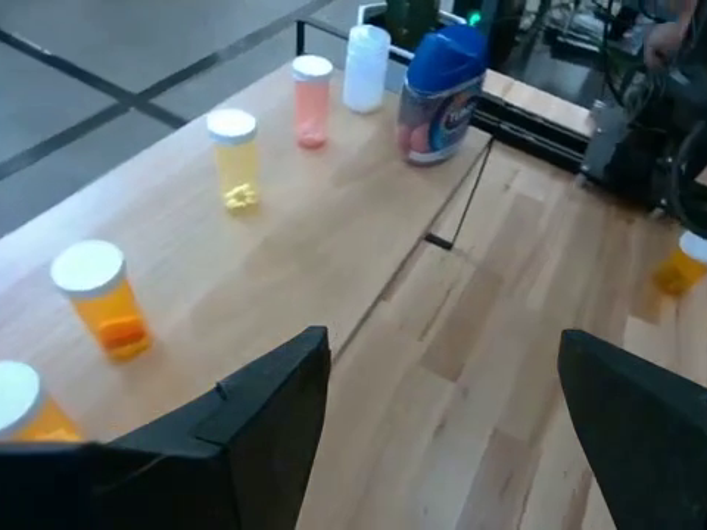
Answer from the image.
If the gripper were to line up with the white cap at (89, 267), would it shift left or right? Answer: left
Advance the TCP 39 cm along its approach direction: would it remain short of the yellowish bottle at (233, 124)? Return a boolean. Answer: False
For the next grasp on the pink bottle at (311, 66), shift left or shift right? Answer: left
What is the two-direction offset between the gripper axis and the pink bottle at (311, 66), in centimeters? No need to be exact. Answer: 8 to the left / 7 up
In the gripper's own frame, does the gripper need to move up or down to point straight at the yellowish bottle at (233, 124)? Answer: up
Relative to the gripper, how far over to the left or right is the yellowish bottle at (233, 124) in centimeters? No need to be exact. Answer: 11 to the left
